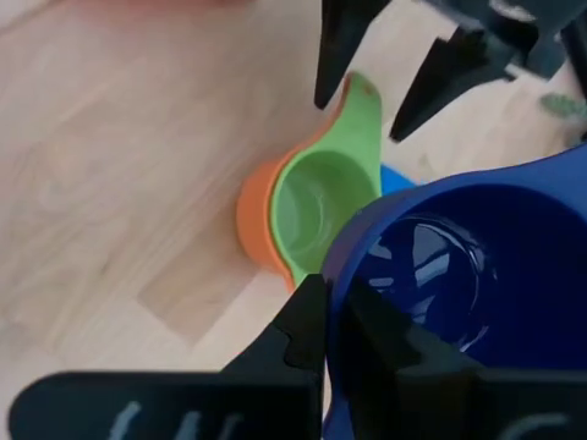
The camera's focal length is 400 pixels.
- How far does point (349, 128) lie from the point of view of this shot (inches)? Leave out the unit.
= 9.3
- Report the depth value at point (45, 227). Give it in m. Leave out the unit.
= 0.195
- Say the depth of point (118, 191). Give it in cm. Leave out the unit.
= 21.4
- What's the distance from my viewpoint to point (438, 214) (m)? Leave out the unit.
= 0.130
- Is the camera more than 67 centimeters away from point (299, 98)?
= Nope.
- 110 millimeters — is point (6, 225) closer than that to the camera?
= Nope.
